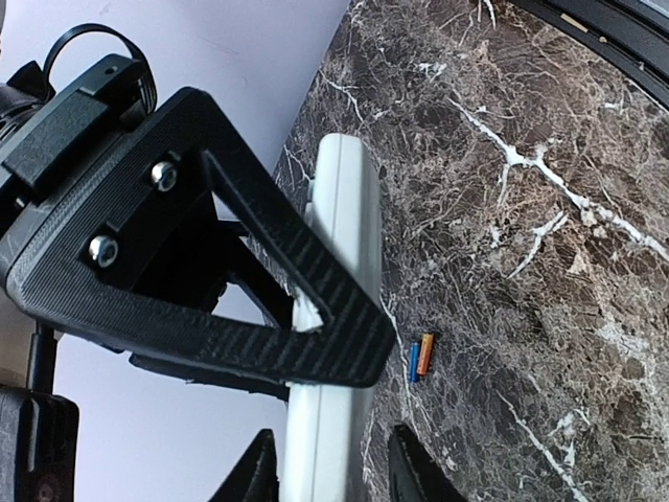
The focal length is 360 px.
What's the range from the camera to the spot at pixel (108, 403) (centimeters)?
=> 53.9
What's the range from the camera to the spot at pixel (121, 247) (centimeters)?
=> 6.5
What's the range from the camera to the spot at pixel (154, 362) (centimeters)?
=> 11.3
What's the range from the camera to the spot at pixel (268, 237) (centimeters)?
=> 7.5
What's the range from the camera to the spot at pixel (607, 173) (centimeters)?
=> 18.9
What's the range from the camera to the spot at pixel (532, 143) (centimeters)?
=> 24.3
